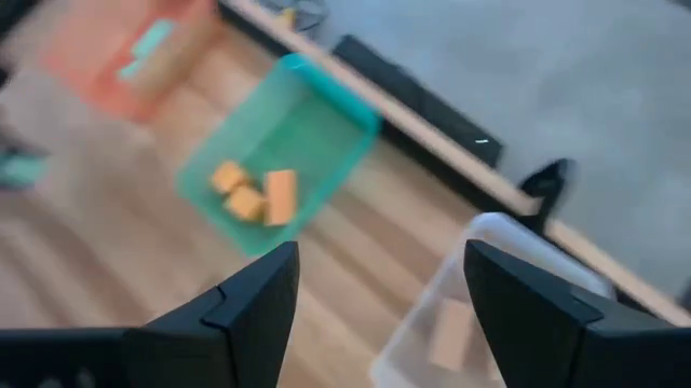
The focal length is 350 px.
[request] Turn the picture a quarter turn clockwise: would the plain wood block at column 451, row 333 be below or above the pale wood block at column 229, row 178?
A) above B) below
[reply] B) below
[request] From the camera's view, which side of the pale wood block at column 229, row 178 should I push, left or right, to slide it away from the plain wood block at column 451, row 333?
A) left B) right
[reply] B) right
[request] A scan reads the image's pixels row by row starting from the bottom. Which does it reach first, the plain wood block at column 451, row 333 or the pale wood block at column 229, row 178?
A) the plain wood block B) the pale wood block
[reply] A) the plain wood block
